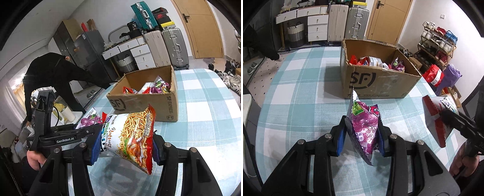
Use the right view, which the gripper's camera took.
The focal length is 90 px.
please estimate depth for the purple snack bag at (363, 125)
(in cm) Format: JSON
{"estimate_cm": 9.8}
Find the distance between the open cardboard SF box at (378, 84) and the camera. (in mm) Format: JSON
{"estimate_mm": 236}
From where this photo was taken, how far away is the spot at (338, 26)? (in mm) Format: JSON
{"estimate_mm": 1352}
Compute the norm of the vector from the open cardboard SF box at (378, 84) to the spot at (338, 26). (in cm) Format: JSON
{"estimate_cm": 173.8}
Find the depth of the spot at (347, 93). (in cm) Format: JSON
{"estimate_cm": 24.7}
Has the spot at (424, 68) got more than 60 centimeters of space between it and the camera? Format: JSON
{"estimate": true}
